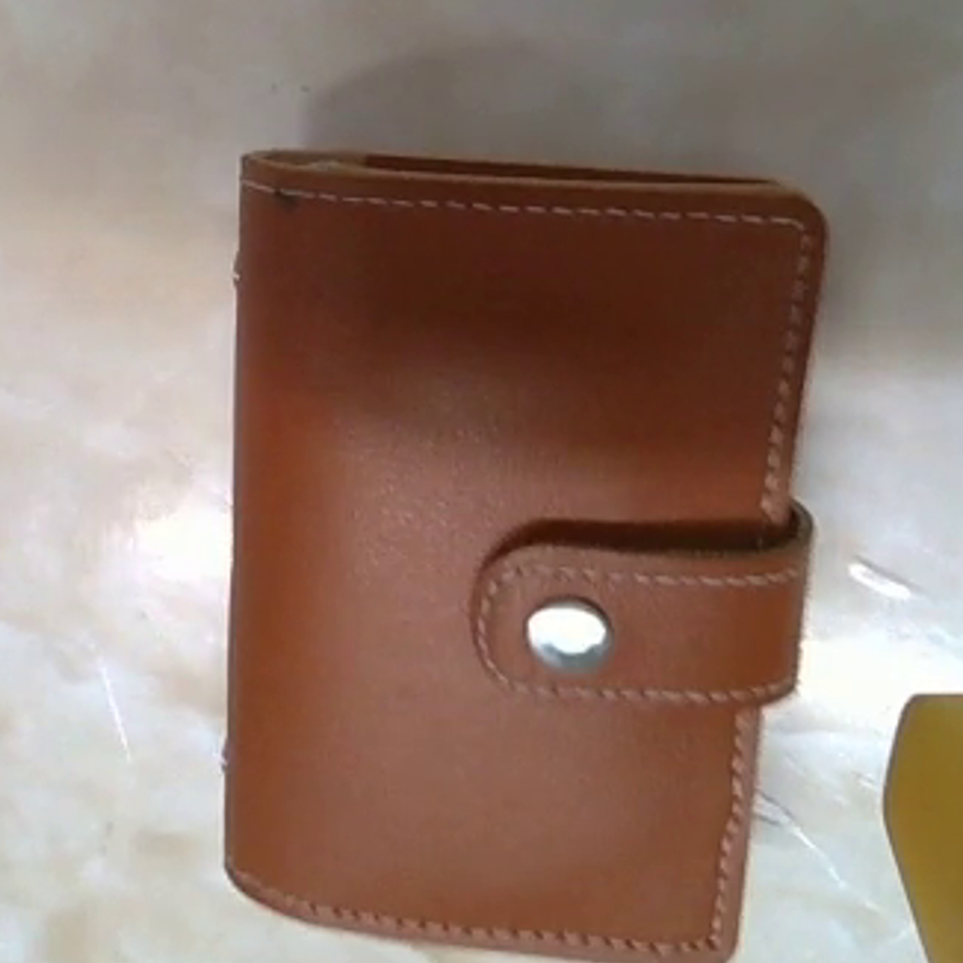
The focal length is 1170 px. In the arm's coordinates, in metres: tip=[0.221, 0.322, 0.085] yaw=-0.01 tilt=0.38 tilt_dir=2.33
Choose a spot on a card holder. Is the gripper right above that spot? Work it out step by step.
Card holder: pixel (527, 536)
Going straight down, the gripper lands at: (493, 534)
Error right in the picture ≈ 0.004 m
Error up in the picture ≈ 0.000 m
Picture right, in the arm's axes = (cos(yaw), sin(yaw)) = (cos(-0.01), sin(-0.01)) = (1.000, -0.010)
Picture up, in the arm's axes = (-sin(yaw), cos(yaw)) = (0.010, 1.000)
Move = error right * picture right + error up * picture up = 0.004 * (1.000, -0.010) + 0.000 * (0.010, 1.000) = (0.004, 0.000) m
Goal = tip + move = (0.221, 0.322) + (0.004, 0.000) = (0.225, 0.322) m
Distance to move = sqrt(0.004^2 + 0.000^2) = 0.004 m
Lined up (within 0.02 m)? 0.004 < 0.02, so yes
